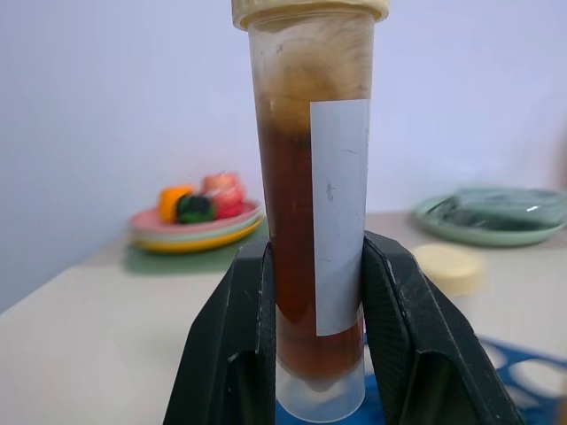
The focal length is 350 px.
For point (343, 176) and point (554, 231), whose distance to the camera is larger? Answer in a sentence. Answer: Comparing point (343, 176) with point (554, 231), the object at greater depth is point (554, 231).
How much distance separates the camera from point (307, 206), in metres? Answer in a sentence. Answer: The scene depth at point (307, 206) is 0.080 metres.
How far does the camera sit from point (355, 40), in metres? Answer in a sentence. Answer: The scene depth at point (355, 40) is 0.072 metres.
camera to point (207, 303) distance pls
[metres] Answer in a sentence. Answer: Point (207, 303) is at a depth of 0.070 metres.
